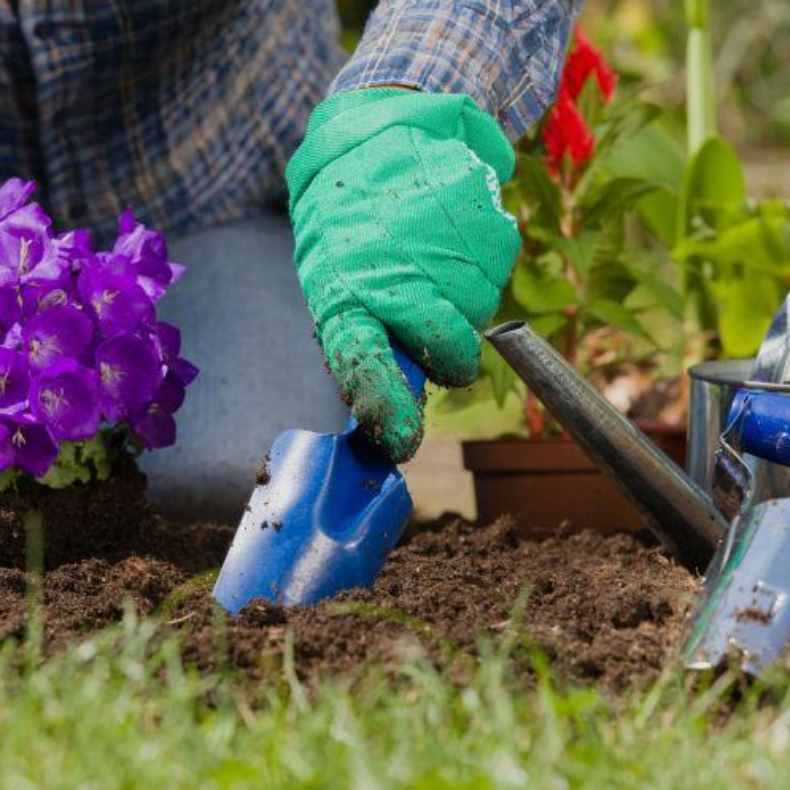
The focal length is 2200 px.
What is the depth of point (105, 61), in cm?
143.1
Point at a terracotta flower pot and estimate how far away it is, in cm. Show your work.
Pixel: (555, 484)
Edges: (476, 484), (682, 464)
Span in pixels = √((682 - 476)² + (484 - 464)²) = 207 px
True span ≈ 12.3 cm
Distance = focal length × true span / span in pixels = 2200 × 12.3 / 207 = 130.7 cm
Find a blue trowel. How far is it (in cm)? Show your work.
Pixel: (318, 518)
Edges: (239, 611), (423, 372)
Span in pixels = √((423 - 239)² + (611 - 372)²) = 302 px
True span ≈ 14.8 cm
Distance = focal length × true span / span in pixels = 2200 × 14.8 / 302 = 107.8 cm
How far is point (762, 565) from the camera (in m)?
0.978
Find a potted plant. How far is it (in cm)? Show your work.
Pixel: (580, 305)
Edges: (561, 520), (590, 43)
Span in pixels = √((590 - 561)² + (520 - 43)²) = 478 px
True span ≈ 29.3 cm
Distance = focal length × true span / span in pixels = 2200 × 29.3 / 478 = 134.9 cm
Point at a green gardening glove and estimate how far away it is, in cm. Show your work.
Pixel: (399, 243)
Edges: (396, 460), (402, 91)
Span in pixels = √((402 - 396)² + (460 - 91)²) = 369 px
True span ≈ 18.2 cm
Distance = focal length × true span / span in pixels = 2200 × 18.2 / 369 = 108.5 cm
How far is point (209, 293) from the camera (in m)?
1.494
